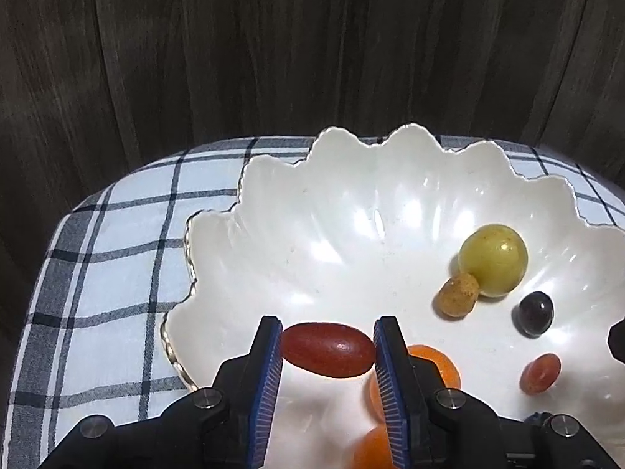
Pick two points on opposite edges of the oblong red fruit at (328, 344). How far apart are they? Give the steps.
Real span ≈ 1.7 cm
Opposite edges: (326, 377), (330, 323)
Span in the image = √((330 − 326)² + (377 − 323)²) = 54 px
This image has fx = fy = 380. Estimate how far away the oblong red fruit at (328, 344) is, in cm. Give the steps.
Distance from the camera = focal length × real span / span in the image = 380 × 1.7 / 54 = 12.0 cm
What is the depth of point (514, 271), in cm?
22.2
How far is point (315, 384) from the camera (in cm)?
19.2
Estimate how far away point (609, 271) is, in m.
0.210
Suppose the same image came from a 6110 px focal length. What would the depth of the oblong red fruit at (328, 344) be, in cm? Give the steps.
Distance from the camera = focal length × real span / span in the image = 6110 × 1.7 / 54 = 192.4 cm
